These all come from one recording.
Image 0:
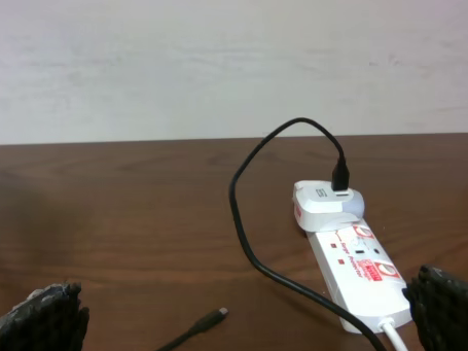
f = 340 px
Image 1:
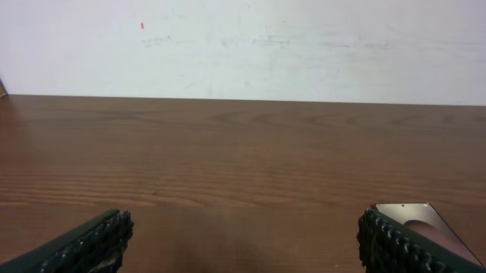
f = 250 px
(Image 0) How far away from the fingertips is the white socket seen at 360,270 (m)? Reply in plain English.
The fingertips are 0.233 m from the white socket seen at 360,270.
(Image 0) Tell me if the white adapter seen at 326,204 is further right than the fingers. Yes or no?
Yes
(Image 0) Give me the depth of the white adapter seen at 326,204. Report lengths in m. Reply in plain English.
I'd estimate 0.346 m.
